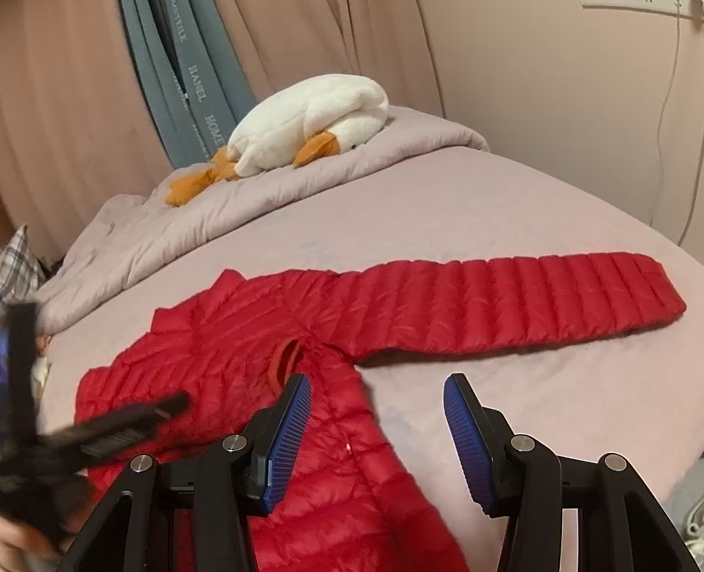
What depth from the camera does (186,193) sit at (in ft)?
3.150

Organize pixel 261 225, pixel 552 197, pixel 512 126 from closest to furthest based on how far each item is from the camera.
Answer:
pixel 552 197, pixel 261 225, pixel 512 126

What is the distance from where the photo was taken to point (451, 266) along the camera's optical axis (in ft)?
1.240

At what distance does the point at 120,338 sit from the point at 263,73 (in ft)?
3.843

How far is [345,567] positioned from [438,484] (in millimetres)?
98

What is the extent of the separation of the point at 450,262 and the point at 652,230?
0.341 meters

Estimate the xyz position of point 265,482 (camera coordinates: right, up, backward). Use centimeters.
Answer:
(-2.1, -4.6, -6.6)

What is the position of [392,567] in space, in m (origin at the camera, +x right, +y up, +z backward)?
(0.023, -0.186, -0.158)

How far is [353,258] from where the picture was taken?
504mm

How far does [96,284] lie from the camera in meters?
0.715

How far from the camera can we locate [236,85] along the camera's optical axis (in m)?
1.152

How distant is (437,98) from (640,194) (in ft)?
3.585

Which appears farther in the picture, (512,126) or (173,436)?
(512,126)

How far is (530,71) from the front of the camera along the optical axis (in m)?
0.801

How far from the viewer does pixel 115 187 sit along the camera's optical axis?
4.000ft

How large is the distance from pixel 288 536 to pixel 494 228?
460 mm

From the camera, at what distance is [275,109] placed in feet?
2.585

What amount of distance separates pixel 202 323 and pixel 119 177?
1271 mm

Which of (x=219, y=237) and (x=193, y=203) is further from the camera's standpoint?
(x=193, y=203)

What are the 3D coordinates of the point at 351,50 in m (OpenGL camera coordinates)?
(-0.025, 1.032, -1.177)

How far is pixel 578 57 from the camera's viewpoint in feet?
1.945

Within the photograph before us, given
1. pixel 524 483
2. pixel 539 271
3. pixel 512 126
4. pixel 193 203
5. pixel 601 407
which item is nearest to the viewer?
pixel 524 483

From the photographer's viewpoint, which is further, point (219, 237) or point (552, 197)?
point (219, 237)
